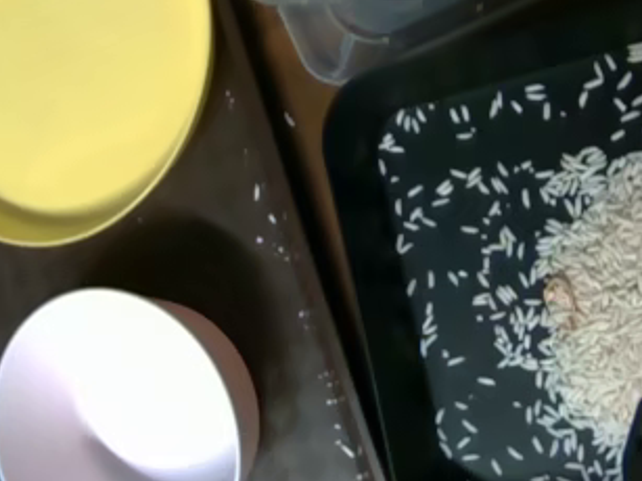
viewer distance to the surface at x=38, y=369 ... 30 centimeters
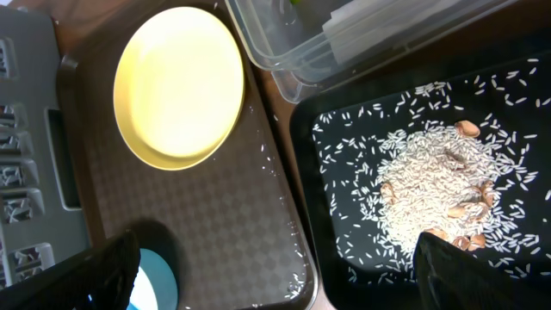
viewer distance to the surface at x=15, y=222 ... 32 centimeters
